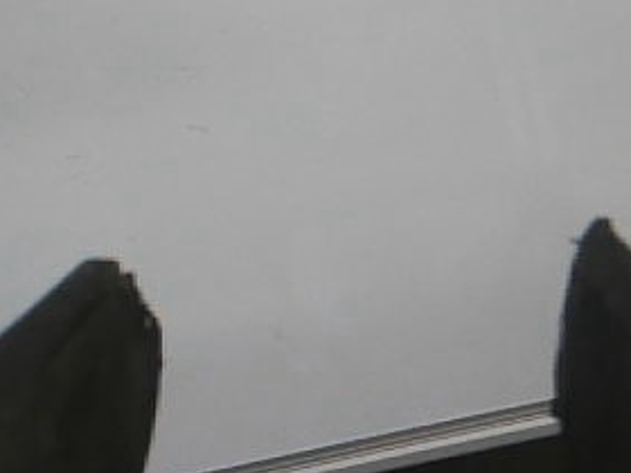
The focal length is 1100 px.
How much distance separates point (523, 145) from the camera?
0.449 metres

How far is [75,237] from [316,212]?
9.5cm

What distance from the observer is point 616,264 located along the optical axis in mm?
116

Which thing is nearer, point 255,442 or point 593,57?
point 593,57

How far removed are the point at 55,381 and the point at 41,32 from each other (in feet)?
1.070

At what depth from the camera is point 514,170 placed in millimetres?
453

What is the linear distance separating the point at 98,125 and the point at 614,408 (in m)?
0.338

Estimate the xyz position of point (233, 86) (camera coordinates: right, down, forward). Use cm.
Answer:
(-3.2, -5.7, 42.1)

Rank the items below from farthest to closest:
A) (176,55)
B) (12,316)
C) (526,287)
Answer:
(526,287), (12,316), (176,55)

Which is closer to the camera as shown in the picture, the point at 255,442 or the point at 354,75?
the point at 354,75

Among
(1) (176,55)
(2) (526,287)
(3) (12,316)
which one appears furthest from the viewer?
(2) (526,287)

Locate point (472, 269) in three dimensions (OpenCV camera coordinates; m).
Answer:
(0.066, 0.014, 0.470)

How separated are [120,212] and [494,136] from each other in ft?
0.499

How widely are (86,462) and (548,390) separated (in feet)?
1.384

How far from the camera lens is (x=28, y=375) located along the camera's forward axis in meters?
0.095

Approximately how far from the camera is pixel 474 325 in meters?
0.483

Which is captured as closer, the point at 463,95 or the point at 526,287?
the point at 463,95

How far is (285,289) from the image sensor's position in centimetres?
46.1

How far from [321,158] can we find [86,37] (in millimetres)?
102

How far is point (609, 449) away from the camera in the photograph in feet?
0.346

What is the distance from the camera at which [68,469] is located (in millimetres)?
98

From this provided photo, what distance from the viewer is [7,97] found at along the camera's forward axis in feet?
1.347

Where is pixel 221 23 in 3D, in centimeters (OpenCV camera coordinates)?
(-3.5, -8.0, 41.0)
